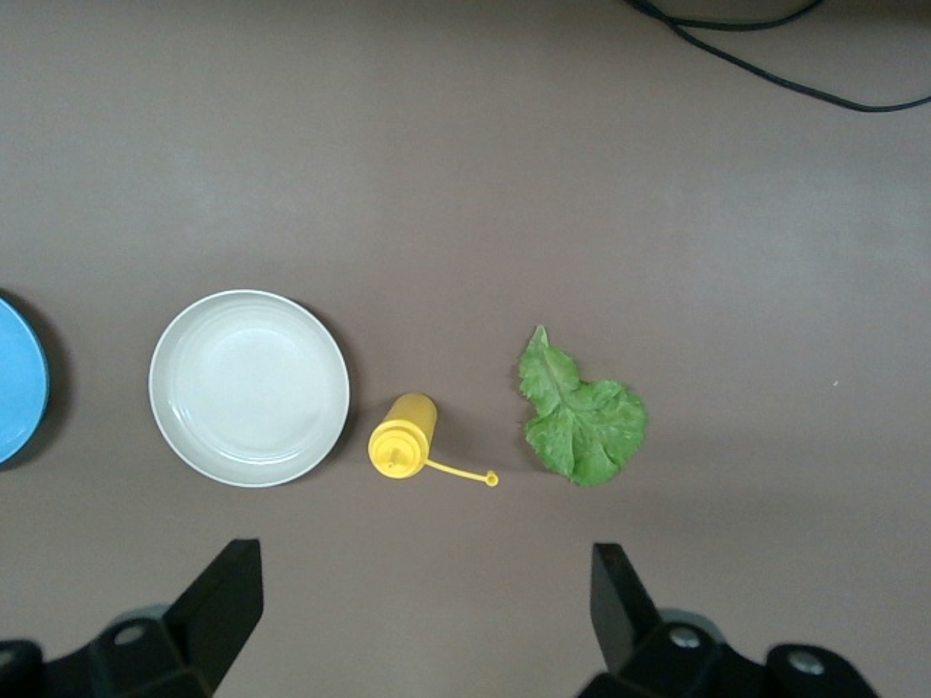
Q: Set the gripper width for the cream-white plate near (248, 371): how wide is it? Measure in cm.
A: Approx. 19.8 centimetres.
Q: Find the distance between the blue plate near (24, 370) and the yellow squeeze bottle near (399, 444). Measure in cm.
A: Approx. 42.4 centimetres.
Q: The yellow squeeze bottle near (399, 444) is how far from the camera? Measure in cm.
A: Approx. 43.0 centimetres.
